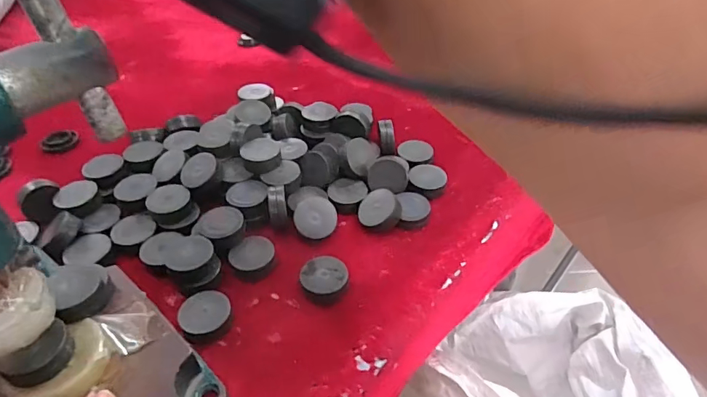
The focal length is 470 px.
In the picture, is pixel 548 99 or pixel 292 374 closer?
pixel 548 99

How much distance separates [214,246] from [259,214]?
46mm

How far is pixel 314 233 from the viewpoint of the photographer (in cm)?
35.5

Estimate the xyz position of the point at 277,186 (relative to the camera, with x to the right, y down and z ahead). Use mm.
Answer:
(-59, -9, 369)

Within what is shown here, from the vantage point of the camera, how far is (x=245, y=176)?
386 mm

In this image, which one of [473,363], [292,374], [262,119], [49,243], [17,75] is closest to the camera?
[17,75]

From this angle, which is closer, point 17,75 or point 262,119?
point 17,75

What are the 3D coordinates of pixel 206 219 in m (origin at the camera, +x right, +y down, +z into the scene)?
(-0.111, 0.016, 0.356)

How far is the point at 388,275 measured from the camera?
1.098 ft

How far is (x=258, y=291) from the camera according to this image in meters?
0.329

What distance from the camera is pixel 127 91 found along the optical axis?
0.559 meters

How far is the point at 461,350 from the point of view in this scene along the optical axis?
0.573 m

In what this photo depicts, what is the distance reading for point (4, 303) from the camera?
202mm

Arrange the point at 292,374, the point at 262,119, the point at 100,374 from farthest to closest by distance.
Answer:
the point at 262,119, the point at 292,374, the point at 100,374

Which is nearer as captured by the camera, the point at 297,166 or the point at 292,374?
the point at 292,374

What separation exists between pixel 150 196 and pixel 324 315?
0.171 meters

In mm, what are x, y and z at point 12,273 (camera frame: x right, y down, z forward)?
(-151, 33, 208)

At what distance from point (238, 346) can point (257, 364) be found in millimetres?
19

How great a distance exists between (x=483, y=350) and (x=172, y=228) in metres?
0.386

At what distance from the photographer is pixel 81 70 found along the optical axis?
0.664 ft

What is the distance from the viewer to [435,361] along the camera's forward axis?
1.281 feet

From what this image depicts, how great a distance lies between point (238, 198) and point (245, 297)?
82 mm

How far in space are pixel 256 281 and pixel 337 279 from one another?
0.061 meters
